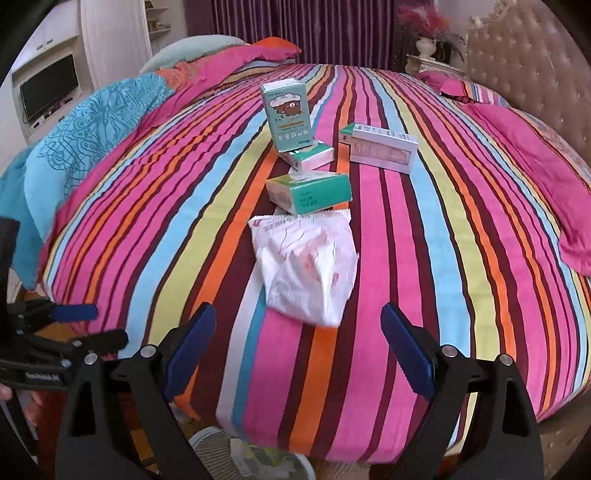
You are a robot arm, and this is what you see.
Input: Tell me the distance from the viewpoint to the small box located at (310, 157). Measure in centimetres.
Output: 25.1 cm.
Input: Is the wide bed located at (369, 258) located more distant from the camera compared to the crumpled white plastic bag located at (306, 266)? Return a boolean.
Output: True
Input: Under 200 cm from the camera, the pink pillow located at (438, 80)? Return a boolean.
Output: True
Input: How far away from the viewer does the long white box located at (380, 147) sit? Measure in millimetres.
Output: 242 mm.
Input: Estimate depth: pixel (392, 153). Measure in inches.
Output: 9.5 in.
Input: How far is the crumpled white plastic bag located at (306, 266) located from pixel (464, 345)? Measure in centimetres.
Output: 14.0 cm.
